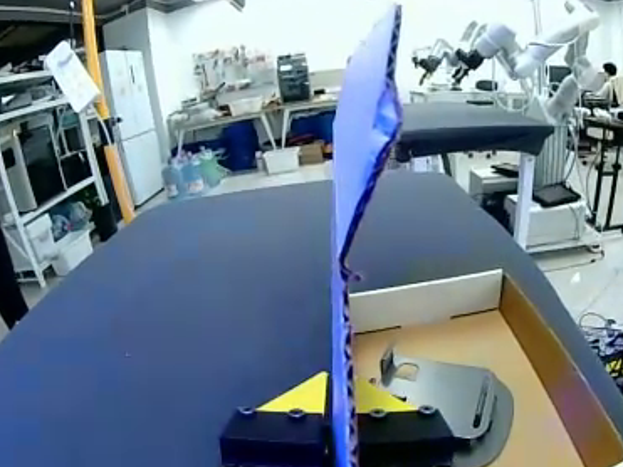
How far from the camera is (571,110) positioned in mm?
1410

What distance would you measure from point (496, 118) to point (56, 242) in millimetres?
3283

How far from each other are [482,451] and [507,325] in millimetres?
126

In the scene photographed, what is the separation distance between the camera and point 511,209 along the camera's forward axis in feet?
5.178

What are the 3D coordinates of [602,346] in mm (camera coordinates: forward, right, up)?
(957, 1093, -423)

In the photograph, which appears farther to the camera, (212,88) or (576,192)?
(212,88)

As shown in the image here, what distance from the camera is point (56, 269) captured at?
241.3cm

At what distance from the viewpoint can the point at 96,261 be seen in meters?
0.534

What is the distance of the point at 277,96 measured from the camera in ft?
14.469

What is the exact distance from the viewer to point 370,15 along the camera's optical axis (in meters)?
4.068

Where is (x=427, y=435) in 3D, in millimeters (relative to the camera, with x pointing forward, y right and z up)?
(69, 26, -47)

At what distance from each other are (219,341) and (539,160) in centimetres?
193.8

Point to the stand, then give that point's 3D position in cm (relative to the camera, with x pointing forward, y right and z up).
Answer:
[447, 397], at (18.2, 7.9, -9.6)

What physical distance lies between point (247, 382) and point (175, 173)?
3.771m

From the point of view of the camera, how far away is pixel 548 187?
63.90 inches

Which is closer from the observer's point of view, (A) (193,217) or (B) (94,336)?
(B) (94,336)

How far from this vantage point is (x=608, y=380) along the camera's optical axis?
17.1cm

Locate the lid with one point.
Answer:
[366,158]

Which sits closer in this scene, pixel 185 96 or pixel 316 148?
pixel 316 148
